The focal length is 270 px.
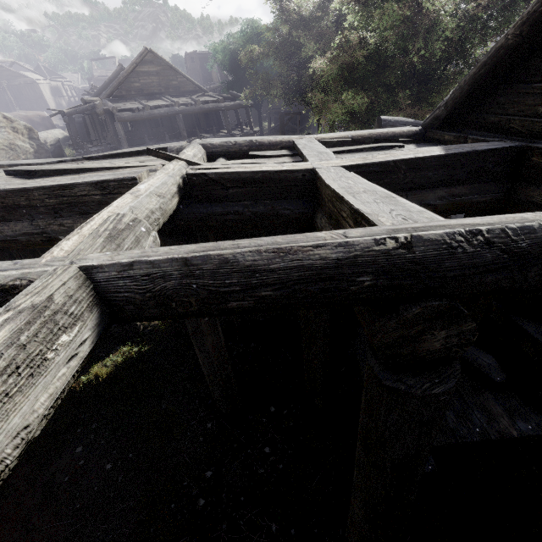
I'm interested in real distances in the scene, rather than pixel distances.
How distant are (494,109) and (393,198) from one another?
3.35 meters

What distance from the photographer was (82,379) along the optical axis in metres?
7.26

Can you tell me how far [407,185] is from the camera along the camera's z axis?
3420mm

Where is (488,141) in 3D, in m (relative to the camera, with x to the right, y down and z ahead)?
(2.98, -1.77, 3.71)

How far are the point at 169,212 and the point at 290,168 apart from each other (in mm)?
1505

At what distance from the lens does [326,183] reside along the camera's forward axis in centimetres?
250

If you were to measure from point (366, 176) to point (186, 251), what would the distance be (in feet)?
8.91

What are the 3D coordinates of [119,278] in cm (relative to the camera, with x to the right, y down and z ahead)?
(-78, 4, 141)

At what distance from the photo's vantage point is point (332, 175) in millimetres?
2777

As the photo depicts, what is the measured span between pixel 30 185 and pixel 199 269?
3349 mm

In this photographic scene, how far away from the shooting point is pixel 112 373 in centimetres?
720

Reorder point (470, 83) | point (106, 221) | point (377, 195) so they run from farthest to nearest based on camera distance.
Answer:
point (470, 83) > point (377, 195) > point (106, 221)

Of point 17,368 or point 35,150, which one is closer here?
point 17,368

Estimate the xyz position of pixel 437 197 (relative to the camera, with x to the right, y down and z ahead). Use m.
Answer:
(2.13, -0.94, 3.46)

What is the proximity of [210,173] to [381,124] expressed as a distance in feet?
19.1

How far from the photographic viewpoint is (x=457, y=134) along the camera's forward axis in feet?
14.0

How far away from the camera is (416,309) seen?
142 centimetres

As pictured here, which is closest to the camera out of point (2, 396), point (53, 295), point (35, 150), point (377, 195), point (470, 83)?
point (2, 396)

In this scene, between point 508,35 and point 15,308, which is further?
point 508,35

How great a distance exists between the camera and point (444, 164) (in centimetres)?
331

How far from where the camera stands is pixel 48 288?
1.28 meters

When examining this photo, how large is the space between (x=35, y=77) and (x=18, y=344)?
7380 centimetres

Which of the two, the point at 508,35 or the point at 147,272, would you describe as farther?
the point at 508,35
